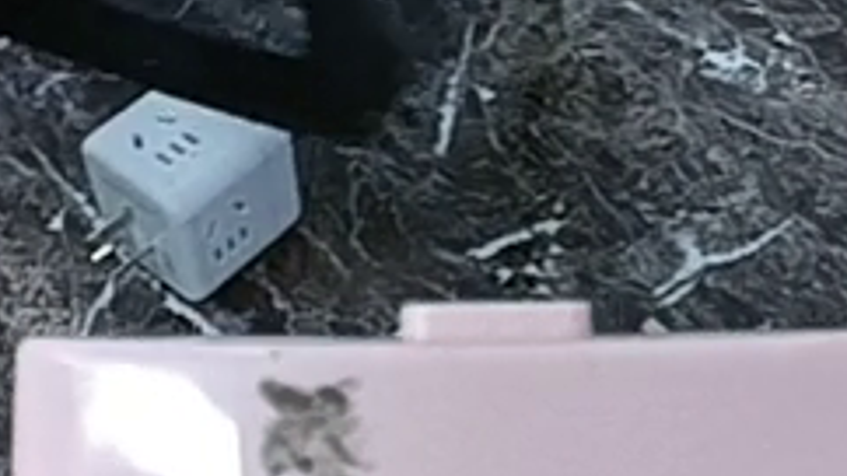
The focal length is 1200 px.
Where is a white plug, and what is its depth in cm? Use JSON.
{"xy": [197, 190], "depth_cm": 40.2}
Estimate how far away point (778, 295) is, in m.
0.45
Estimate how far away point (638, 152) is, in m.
0.50
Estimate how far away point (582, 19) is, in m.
0.56
